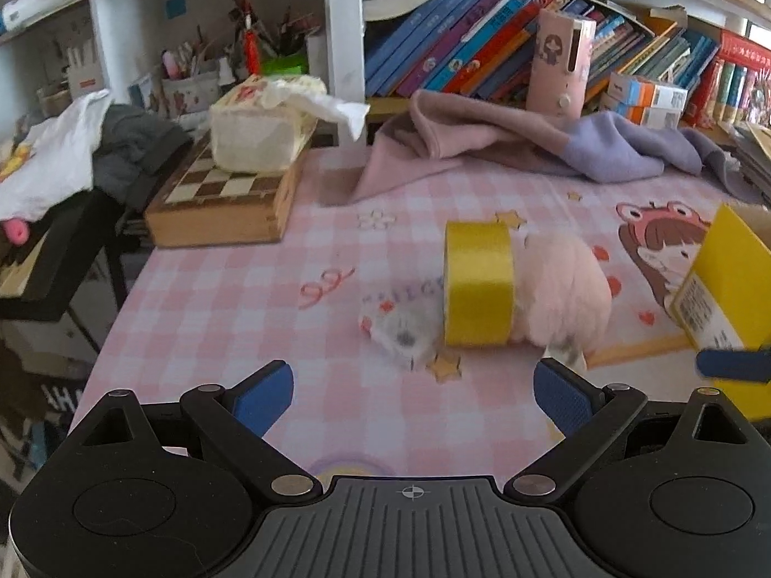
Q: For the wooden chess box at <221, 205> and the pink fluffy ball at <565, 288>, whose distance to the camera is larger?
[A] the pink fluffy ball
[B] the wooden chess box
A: B
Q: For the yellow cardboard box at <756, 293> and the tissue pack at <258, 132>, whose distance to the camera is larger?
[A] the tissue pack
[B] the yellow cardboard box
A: A
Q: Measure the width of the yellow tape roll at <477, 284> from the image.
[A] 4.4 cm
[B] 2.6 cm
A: A
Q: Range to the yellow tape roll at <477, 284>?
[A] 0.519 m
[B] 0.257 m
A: B
